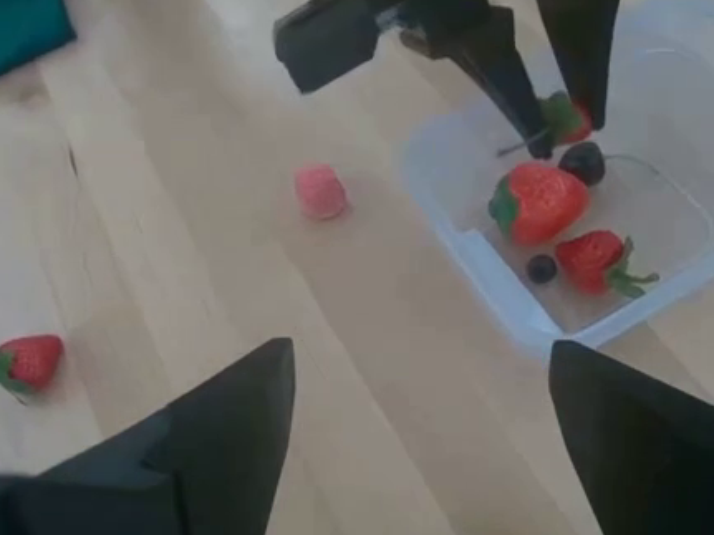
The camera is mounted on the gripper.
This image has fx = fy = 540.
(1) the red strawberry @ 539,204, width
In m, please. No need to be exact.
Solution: Around 0.04 metres across.
